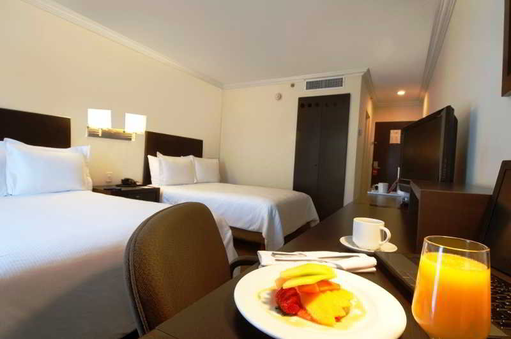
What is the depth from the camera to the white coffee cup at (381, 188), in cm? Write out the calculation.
Edges: (373, 188), (388, 188)
Physical size parallel to the image plane ≈ 12.6 cm
Size in pixels = 388 - 373 = 15 px
Focal length ≈ 250 px
Depth = focal length × physical size / size in pixels = 250 × 12.6 / 15 = 210.0 cm
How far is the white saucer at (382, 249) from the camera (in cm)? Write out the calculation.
Edges: (339, 240), (397, 250)
Physical size parallel to the image plane ≈ 16.8 cm
Size in pixels = √((397 - 339)² + (250 - 240)²) = 59 px
Depth = focal length × physical size / size in pixels = 250 × 16.8 / 59 = 71.2 cm
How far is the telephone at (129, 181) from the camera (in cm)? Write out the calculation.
Edges: (120, 182), (137, 182)
Physical size parallel to the image plane ≈ 21.4 cm
Size in pixels = 137 - 120 = 17 px
Depth = focal length × physical size / size in pixels = 250 × 21.4 / 17 = 314.7 cm
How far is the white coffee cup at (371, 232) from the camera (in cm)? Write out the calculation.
Edges: (352, 234), (391, 234)
Physical size parallel to the image plane ≈ 10.7 cm
Size in pixels = 391 - 352 = 39 px
Depth = focal length × physical size / size in pixels = 250 × 10.7 / 39 = 68.6 cm
